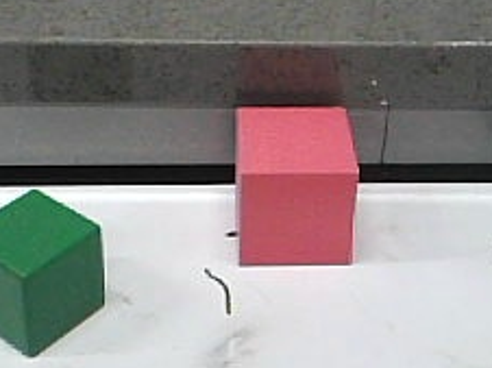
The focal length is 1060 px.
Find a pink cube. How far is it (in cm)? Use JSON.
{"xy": [294, 153], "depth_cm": 54.0}
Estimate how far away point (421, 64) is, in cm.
57.8
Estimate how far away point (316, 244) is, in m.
0.549
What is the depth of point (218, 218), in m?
0.587
